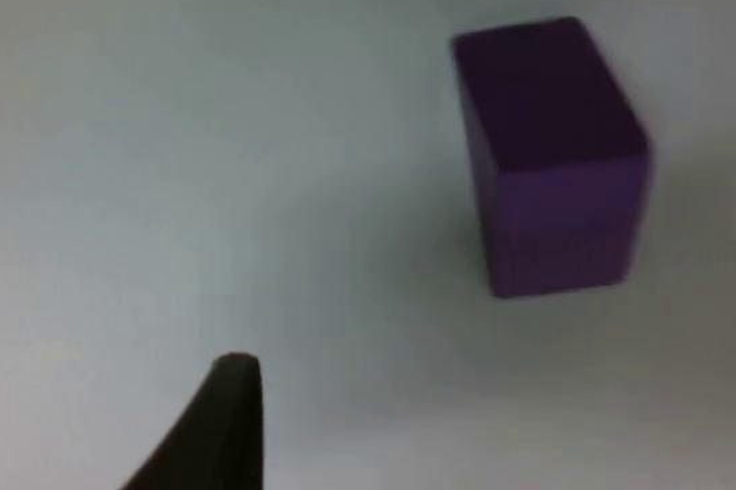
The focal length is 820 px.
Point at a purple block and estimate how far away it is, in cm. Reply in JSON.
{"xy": [556, 136], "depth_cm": 15.5}
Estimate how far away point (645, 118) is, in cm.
18.4
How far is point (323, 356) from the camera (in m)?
0.182
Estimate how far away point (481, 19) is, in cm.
18.4
